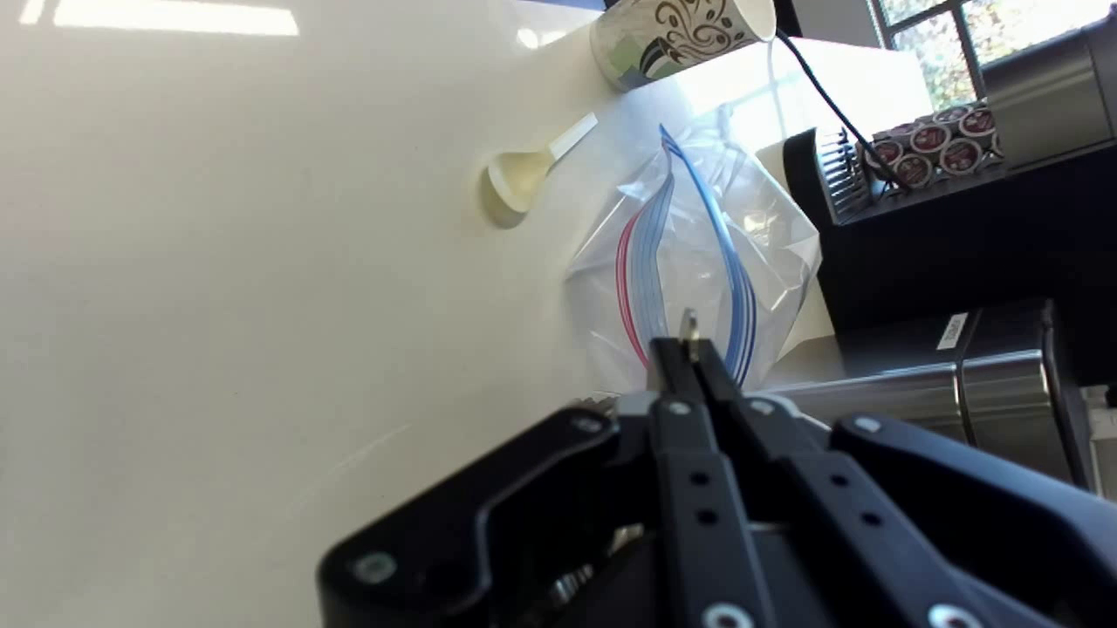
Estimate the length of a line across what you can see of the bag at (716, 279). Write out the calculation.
Physical span ≈ 14.3 cm
Edge pixels: (604, 210), (791, 326)
Span in the image = √((791 − 604)² + (326 − 210)²) = 220 px
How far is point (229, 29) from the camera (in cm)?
26.8
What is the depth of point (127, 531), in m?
0.203
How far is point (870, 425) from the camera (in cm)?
12.0
